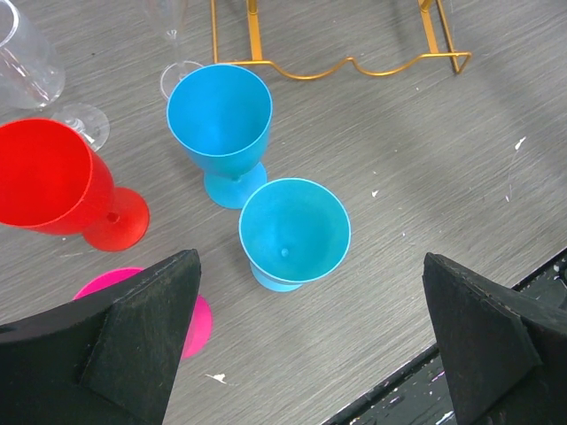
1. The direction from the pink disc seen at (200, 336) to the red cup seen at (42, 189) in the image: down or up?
Up
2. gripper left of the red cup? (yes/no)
No
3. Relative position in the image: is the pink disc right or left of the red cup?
Right
